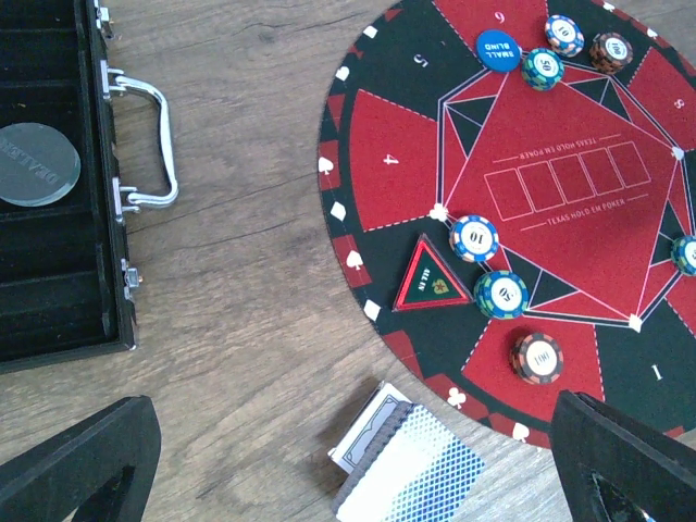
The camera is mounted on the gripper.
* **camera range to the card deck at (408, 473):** 27.0 cm
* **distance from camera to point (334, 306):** 33.0 cm
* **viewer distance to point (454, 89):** 40.5 cm
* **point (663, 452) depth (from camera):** 6.5 cm
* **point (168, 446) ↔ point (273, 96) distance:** 28.4 cm
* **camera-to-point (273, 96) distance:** 36.5 cm
